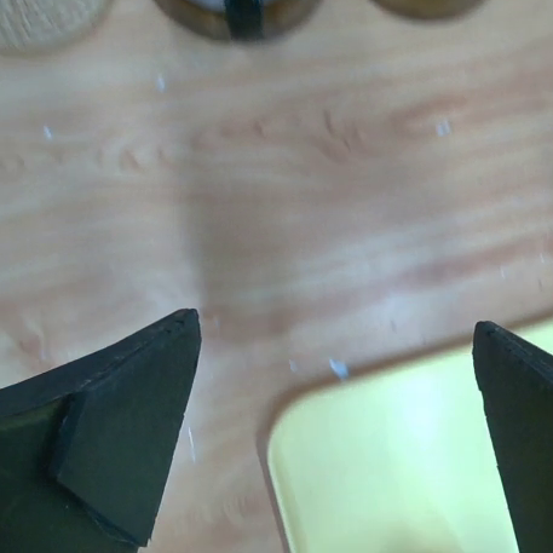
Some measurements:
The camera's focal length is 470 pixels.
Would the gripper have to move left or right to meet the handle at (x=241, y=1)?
That's left.

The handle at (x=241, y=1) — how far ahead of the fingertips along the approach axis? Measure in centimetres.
16.3 centimetres or so.

